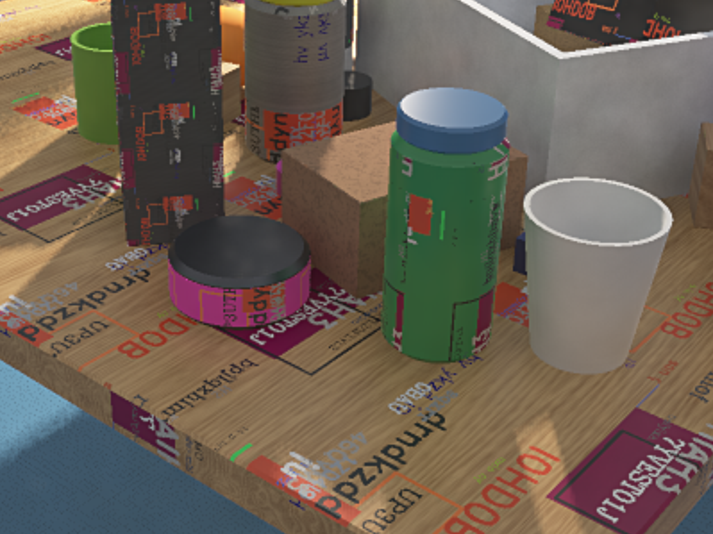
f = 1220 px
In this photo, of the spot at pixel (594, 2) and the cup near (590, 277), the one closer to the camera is the cup near (590, 277).
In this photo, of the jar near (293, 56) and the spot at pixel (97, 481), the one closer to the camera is the jar near (293, 56).
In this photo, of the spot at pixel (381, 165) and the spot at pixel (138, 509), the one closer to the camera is the spot at pixel (381, 165).
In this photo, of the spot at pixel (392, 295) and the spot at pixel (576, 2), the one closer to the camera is the spot at pixel (392, 295).
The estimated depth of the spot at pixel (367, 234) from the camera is 72.2 centimetres.
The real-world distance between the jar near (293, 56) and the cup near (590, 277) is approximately 30.9 centimetres.
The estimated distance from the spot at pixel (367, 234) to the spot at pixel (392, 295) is 6.0 centimetres.
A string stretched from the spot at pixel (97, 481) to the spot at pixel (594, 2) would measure 94.7 centimetres.
